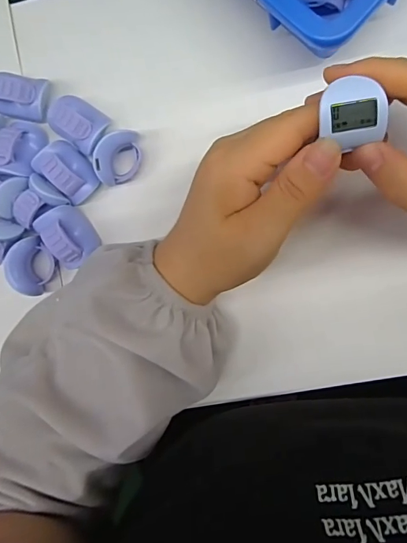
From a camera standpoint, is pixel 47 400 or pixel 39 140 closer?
pixel 47 400

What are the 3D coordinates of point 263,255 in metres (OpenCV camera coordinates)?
(0.028, -0.007, 0.194)

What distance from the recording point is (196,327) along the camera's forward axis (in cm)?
24.0

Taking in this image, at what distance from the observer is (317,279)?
11.31 inches

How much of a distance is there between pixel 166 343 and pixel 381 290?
0.494 feet

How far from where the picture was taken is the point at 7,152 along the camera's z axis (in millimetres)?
278

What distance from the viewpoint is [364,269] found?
280mm

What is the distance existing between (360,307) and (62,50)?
11.44 inches

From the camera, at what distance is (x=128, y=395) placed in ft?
0.78

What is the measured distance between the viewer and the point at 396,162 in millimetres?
178

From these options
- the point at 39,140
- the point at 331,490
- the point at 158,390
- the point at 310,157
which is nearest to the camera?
the point at 310,157

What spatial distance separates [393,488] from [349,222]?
0.15 meters

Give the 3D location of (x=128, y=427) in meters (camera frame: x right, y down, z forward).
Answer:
(-0.040, 0.082, 0.241)

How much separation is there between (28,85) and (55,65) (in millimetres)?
47

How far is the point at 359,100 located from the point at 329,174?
1.37 inches

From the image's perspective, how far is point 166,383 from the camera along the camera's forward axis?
0.24 m

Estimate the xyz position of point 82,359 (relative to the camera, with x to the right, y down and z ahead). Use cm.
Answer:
(-6.7, 4.8, 24.9)

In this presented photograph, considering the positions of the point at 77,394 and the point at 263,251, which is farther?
the point at 77,394

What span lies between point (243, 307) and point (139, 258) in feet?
0.29

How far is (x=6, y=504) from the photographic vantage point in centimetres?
25.4

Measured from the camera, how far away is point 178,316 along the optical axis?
0.751ft

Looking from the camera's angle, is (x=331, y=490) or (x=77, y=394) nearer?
(x=331, y=490)

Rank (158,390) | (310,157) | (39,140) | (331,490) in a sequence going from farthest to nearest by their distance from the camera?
(39,140) → (158,390) → (331,490) → (310,157)
